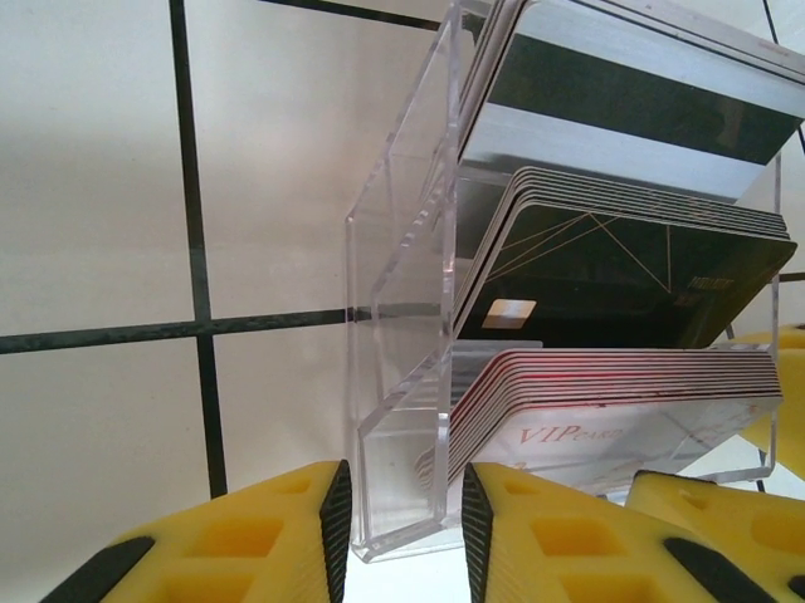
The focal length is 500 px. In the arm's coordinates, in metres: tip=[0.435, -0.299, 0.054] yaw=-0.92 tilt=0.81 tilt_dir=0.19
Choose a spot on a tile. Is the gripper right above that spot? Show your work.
Tile: pixel (93, 233)
Spot straight below the gripper: (337, 468)
Error right in the image ≈ -0.063 m
Error up in the image ≈ 0.056 m
Image right, in the arm's axes = (cos(yaw), sin(yaw)) = (cos(-0.92), sin(-0.92)) = (0.606, -0.796)
Image up, in the arm's axes = (-sin(yaw), cos(yaw)) = (0.796, 0.606)
Move = error right × image right + error up × image up = -0.063 × (0.606, -0.796) + 0.056 × (0.796, 0.606) = (0.006, 0.084) m
Target = tip + move = (0.435, -0.299) + (0.006, 0.084) = (0.441, -0.215) m
Length of the move = √(0.006² + 0.084²) = 0.084 m
Lined up (within 0.02 m)? 0.084 ≥ 0.02, so no
